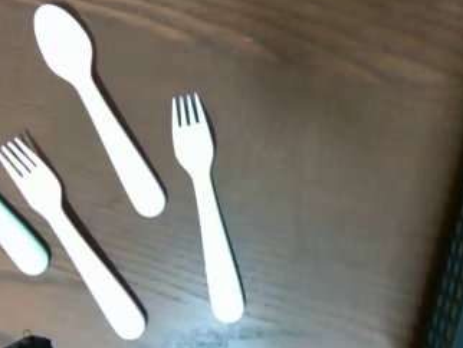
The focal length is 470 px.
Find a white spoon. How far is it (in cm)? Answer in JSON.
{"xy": [99, 111], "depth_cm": 32.5}
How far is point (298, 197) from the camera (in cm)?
32.8
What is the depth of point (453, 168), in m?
0.33
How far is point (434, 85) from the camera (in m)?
0.32
